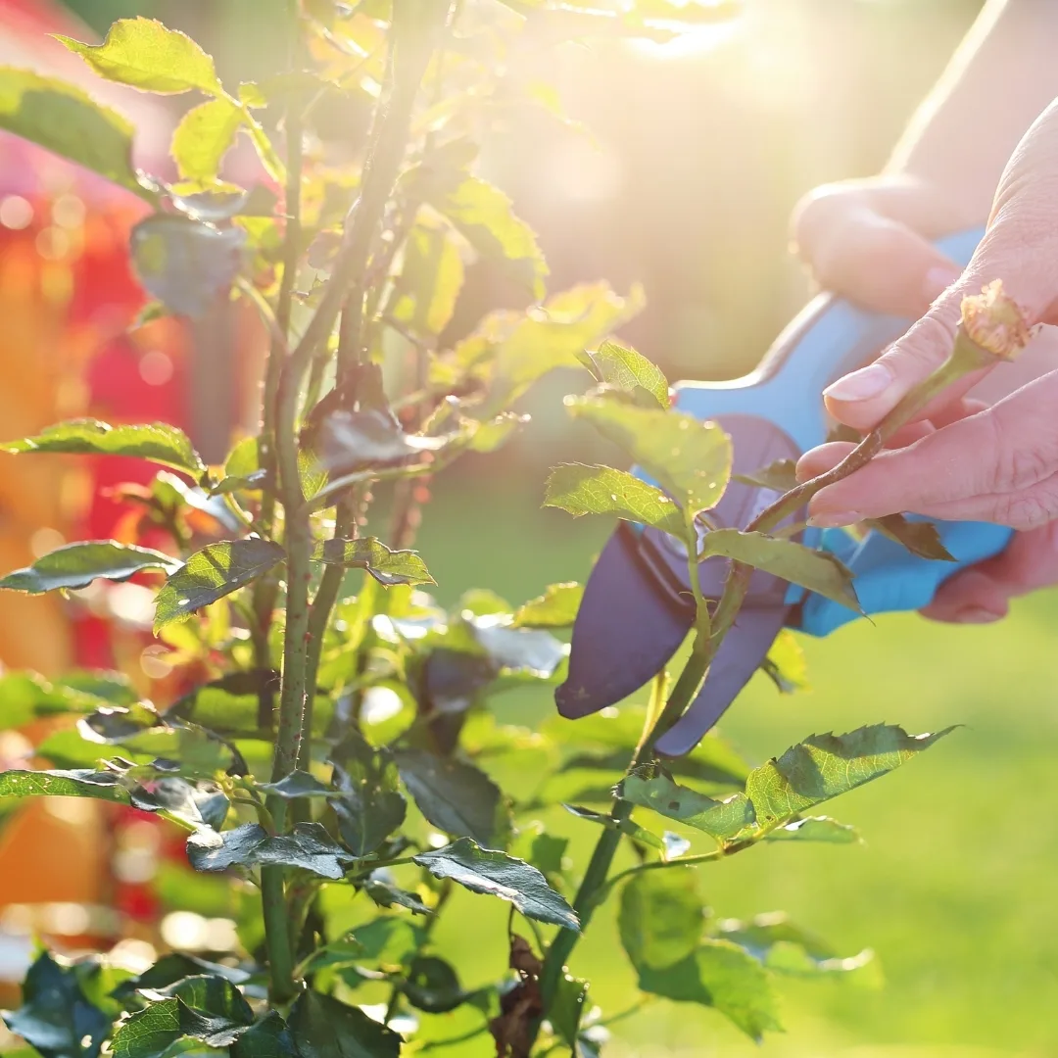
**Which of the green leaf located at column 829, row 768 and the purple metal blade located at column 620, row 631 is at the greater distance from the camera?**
purple metal blade

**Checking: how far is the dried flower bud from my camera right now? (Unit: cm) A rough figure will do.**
32

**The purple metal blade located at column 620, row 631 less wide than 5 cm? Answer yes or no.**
yes

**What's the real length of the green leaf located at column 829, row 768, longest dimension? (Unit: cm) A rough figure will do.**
4

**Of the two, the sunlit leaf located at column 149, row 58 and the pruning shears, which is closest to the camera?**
sunlit leaf

